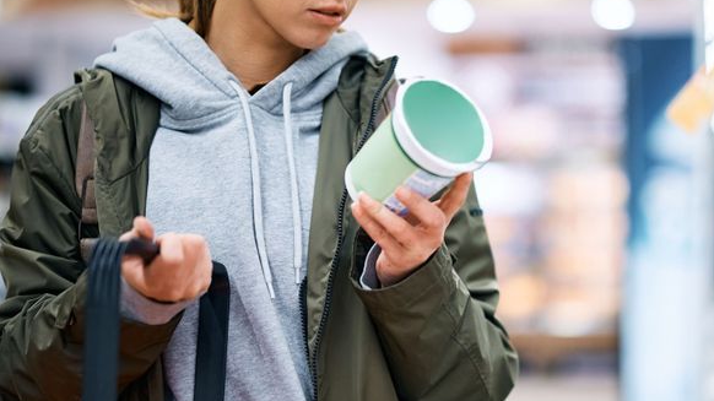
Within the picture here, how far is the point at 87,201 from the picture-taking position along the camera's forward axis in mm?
1511

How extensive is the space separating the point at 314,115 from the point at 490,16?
9189 mm

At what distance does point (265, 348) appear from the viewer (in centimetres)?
148

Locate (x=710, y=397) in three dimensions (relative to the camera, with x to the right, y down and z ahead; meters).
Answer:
(1.38, 0.77, 5.04)

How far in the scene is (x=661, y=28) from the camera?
33.6ft

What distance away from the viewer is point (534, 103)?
1307 cm

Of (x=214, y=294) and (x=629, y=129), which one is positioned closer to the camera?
(x=214, y=294)

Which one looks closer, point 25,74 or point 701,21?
point 701,21

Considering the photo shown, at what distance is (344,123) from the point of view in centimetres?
158

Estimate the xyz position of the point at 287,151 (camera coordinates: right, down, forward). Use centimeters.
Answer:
(-8, -6, 156)

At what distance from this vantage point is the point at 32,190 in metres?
1.53

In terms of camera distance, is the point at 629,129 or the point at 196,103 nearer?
the point at 196,103

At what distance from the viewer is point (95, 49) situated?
1121 cm

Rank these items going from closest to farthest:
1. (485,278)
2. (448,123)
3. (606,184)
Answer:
(448,123), (485,278), (606,184)

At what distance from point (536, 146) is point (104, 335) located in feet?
39.3

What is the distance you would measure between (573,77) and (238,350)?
11.9 m

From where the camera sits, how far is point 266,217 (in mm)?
1539

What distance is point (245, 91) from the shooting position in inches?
63.7

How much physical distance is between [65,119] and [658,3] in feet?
26.8

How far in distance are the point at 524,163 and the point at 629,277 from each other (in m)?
5.78

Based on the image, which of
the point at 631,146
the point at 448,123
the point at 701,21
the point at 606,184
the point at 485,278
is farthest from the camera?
the point at 606,184

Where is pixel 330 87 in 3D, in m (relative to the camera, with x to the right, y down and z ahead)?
(-0.03, -0.14, 1.60)

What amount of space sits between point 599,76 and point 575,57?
1.05 feet
